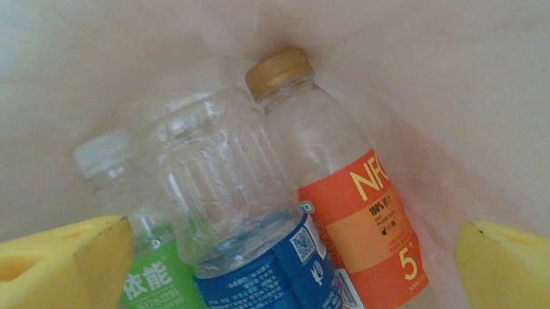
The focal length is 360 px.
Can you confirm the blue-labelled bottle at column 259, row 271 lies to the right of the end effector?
No.
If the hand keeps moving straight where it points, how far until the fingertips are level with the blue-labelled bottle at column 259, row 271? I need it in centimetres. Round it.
4
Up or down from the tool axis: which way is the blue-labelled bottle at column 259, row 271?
down
